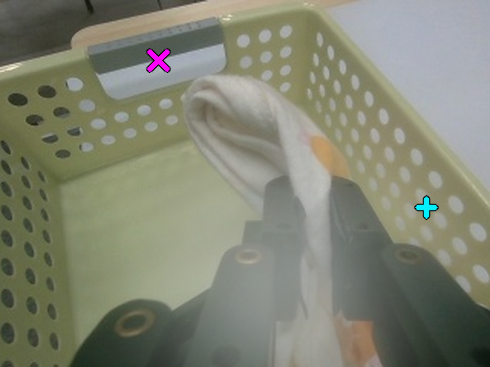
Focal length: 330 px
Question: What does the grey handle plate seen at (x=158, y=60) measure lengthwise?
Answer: ~7.7 cm

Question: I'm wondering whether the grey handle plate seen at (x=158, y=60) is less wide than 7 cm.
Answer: yes

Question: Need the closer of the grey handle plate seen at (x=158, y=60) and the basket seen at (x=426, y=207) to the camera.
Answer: the basket

